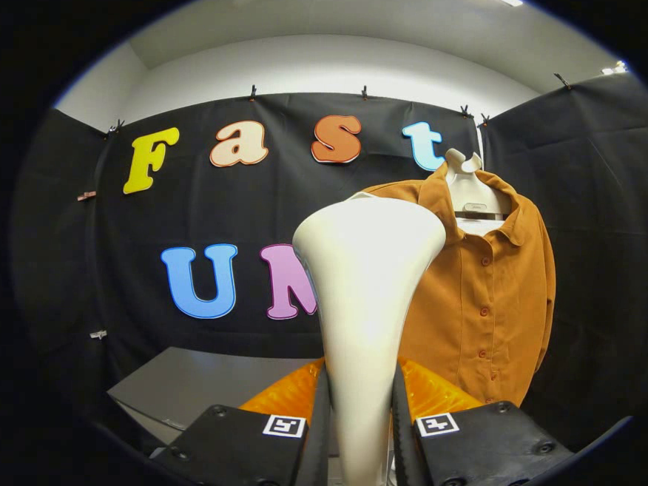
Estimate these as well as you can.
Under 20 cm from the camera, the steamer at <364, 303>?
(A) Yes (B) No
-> A
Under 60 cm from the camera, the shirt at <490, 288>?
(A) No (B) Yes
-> B
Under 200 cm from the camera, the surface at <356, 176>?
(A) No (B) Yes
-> B
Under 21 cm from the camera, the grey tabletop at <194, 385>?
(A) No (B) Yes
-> A
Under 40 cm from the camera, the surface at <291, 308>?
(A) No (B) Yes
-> A
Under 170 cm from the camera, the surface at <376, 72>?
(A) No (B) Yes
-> B
